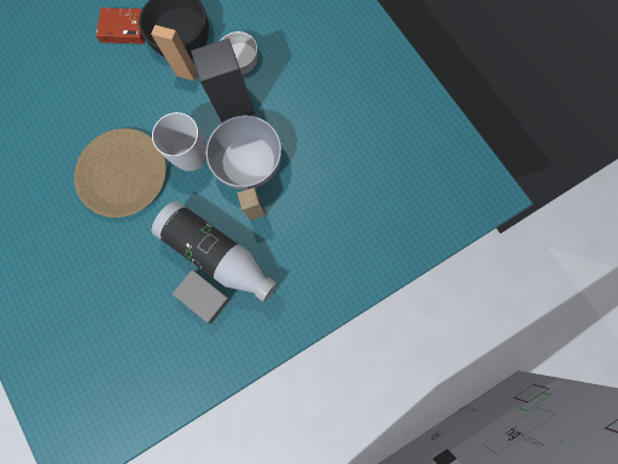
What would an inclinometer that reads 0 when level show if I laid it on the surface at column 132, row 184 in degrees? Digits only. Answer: 0
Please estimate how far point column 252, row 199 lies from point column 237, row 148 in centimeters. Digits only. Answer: 11.7
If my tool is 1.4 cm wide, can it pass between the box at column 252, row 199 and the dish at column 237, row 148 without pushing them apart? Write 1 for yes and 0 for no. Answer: 0
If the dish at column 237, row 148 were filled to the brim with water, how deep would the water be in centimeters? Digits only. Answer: 4.0
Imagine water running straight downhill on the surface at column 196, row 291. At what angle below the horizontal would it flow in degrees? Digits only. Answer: 0
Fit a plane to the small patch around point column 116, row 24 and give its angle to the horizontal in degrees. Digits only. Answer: 0
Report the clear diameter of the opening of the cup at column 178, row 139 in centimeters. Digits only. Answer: 5.9
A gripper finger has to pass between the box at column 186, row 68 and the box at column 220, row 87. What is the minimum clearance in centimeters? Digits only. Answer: 4.3
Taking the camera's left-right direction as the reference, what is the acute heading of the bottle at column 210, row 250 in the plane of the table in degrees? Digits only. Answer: 35
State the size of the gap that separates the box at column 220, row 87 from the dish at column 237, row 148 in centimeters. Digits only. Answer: 1.6
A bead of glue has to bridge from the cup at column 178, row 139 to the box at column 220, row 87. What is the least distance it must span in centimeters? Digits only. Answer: 3.4
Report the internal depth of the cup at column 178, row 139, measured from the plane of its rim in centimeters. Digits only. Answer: 6.8
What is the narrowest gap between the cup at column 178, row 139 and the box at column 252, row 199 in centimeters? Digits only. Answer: 8.4
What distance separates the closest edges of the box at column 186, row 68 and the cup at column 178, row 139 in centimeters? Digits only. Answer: 8.6
